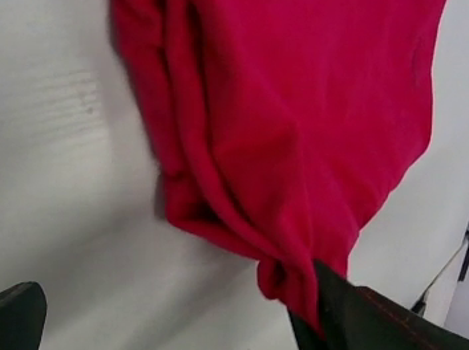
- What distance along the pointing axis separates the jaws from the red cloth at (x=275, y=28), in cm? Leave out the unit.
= 11.8
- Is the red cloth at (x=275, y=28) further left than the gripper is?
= No.
